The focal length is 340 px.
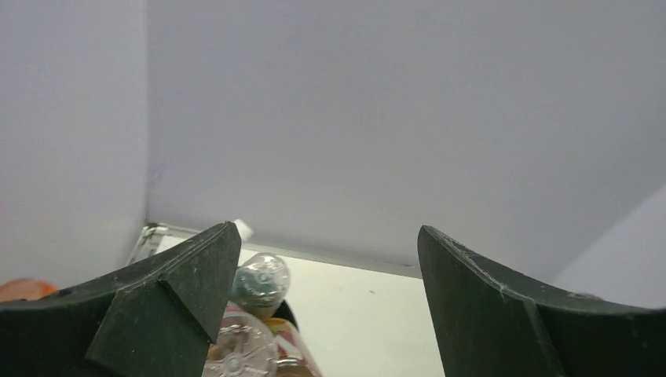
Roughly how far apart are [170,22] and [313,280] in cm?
62.2

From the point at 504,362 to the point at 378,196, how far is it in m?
0.758

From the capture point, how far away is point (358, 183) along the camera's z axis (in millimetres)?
794

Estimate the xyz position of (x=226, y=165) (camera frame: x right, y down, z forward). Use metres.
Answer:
(-0.240, -0.059, 0.735)

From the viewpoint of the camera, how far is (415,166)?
2.538 feet

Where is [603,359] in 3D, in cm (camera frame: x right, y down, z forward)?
(3.8, 2.4, 4.8)

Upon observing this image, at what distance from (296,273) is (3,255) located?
1.892 ft

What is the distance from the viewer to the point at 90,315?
6.2 cm

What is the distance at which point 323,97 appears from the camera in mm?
652

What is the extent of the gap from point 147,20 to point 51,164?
0.282 meters

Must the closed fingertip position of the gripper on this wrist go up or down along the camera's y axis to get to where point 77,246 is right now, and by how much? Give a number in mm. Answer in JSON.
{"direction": "down", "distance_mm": 65}

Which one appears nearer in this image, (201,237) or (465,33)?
(201,237)

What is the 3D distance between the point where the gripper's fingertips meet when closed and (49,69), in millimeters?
428

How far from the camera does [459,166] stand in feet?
2.570

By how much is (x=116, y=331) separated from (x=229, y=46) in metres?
0.596

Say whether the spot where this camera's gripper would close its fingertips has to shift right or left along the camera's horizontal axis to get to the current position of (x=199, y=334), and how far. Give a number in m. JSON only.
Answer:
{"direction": "left", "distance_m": 0.040}

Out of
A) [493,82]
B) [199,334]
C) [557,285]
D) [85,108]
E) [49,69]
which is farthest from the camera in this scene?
[557,285]

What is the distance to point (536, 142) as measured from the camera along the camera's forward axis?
756 mm

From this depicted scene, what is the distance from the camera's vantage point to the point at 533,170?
2.651 ft

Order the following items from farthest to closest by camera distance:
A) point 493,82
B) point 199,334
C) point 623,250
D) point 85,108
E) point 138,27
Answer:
point 623,250 → point 493,82 → point 138,27 → point 85,108 → point 199,334

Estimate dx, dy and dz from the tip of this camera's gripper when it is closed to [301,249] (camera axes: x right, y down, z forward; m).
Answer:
(-0.092, 0.137, 0.772)

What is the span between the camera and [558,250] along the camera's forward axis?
1.011 metres

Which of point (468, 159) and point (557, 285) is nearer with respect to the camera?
point (468, 159)

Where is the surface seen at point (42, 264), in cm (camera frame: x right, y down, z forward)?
(-37.5, 9.1, 42.7)

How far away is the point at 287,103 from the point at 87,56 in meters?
0.312

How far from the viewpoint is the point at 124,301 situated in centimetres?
7.2
